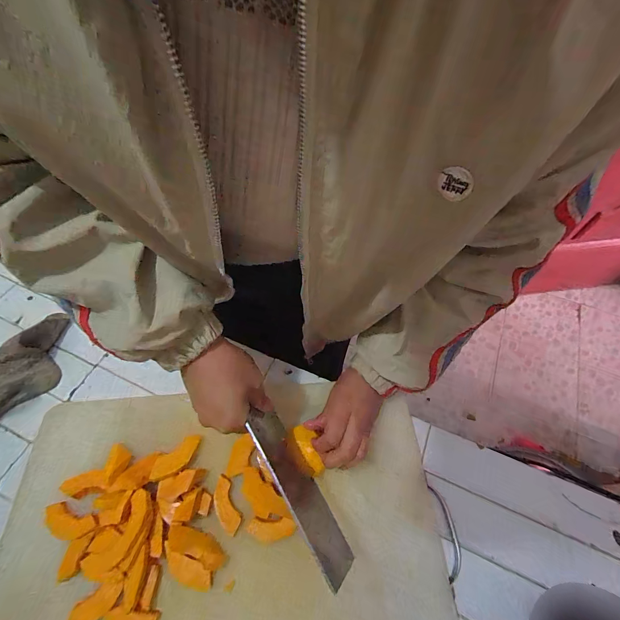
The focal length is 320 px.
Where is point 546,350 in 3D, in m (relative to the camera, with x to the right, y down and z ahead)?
(0.940, 0.159, 1.272)

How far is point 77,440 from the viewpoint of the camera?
1.365ft

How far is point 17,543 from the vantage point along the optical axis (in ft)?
1.155

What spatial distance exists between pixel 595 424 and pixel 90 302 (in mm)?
1518

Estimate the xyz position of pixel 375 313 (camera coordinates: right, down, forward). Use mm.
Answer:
(68, 4, 331)

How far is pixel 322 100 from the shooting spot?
165 millimetres

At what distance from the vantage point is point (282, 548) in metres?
0.358

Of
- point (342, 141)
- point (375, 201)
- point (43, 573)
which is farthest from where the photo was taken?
point (43, 573)

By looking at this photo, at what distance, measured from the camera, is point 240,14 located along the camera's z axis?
143mm

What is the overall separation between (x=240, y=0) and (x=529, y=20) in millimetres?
121

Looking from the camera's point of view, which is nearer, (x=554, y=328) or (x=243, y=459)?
(x=243, y=459)

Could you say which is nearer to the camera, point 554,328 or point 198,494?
point 198,494

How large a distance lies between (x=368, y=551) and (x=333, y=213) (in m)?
0.370

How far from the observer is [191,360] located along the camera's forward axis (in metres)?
0.284

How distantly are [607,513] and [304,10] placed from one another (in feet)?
1.896

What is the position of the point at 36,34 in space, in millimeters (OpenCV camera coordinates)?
(-111, -112, 130)

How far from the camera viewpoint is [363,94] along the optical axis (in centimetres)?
16.1

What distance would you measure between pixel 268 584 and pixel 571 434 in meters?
1.216

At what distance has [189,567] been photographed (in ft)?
1.099

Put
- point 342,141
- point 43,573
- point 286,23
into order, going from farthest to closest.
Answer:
1. point 43,573
2. point 342,141
3. point 286,23

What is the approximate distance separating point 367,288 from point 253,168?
0.145 m

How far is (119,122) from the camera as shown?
0.155m

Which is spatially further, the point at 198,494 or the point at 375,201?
the point at 198,494
